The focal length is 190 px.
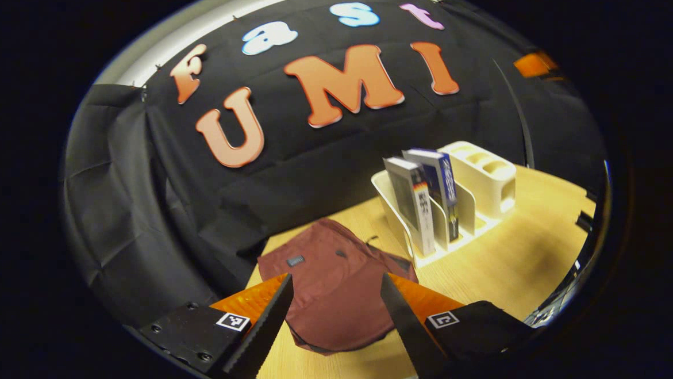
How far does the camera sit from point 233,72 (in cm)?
48.3

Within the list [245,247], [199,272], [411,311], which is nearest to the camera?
[411,311]

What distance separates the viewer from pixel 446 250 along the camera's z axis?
34.5 centimetres

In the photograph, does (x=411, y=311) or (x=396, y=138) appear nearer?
(x=411, y=311)

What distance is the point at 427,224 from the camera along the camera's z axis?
12.86 inches

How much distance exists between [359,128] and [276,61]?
43.0 centimetres

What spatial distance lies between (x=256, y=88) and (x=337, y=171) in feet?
1.548

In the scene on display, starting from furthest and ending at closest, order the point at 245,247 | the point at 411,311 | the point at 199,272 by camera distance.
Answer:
the point at 245,247
the point at 199,272
the point at 411,311

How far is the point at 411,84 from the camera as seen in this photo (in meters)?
0.557

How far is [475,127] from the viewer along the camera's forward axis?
66.0 cm

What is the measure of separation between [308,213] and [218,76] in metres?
0.765

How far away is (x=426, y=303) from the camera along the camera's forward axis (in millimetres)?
79

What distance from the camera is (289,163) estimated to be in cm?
64.8

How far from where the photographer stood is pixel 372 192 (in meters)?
0.738

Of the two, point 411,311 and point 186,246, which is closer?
point 411,311

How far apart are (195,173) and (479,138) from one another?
1.342 meters

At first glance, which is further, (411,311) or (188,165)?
(188,165)

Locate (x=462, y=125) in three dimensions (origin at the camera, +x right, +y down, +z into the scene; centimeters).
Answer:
(58.2, -33.9, 65.0)

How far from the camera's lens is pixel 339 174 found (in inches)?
27.05

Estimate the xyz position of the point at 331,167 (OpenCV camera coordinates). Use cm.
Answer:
(-1.9, -9.2, 67.2)

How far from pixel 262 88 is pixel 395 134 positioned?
1.728 ft

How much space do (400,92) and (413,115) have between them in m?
0.116

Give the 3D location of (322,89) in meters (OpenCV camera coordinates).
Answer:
(-0.045, -0.389, 0.543)
